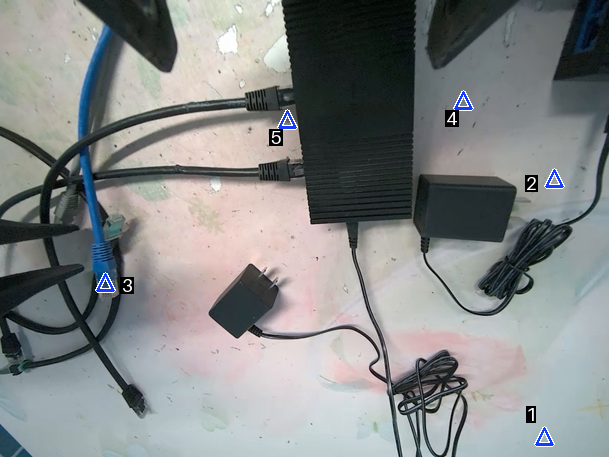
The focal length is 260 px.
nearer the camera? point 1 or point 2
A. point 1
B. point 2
B. point 2
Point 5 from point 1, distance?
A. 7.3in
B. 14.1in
B. 14.1in
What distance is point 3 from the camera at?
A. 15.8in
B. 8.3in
B. 8.3in
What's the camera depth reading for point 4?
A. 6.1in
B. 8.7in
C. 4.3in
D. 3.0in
A. 6.1in
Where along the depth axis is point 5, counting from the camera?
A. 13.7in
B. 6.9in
B. 6.9in
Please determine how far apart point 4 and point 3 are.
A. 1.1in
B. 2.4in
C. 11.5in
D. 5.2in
C. 11.5in
